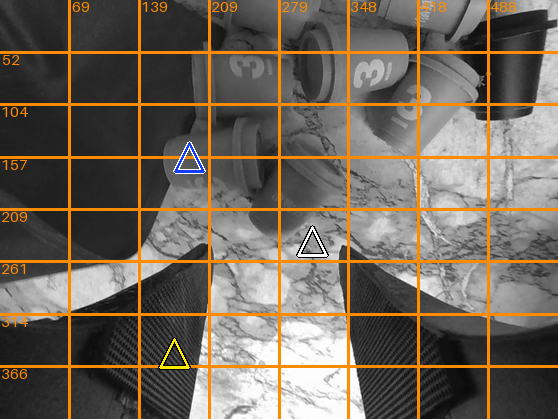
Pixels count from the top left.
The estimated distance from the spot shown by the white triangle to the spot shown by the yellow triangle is 0.104 metres.
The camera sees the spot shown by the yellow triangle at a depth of 0.098 metres.
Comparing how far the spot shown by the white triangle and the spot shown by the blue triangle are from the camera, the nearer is the spot shown by the blue triangle.
